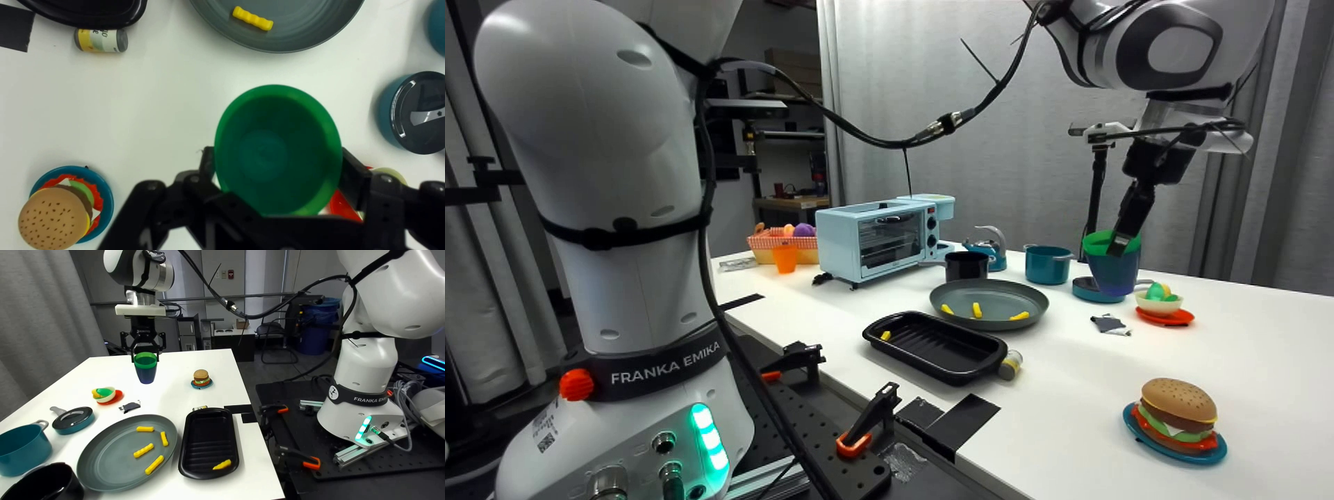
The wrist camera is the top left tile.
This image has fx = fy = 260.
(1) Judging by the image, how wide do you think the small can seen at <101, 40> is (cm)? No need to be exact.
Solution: Around 3 centimeters across.
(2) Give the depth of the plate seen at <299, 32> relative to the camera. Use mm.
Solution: Roughly 338 millimeters from the viewpoint.
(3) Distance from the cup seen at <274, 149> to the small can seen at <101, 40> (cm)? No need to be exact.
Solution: It's about 24 centimeters.
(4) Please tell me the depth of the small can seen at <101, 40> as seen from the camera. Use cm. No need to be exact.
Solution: The depth is 29 centimeters.
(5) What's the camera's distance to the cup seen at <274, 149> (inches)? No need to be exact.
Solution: About 7 inches from the camera.
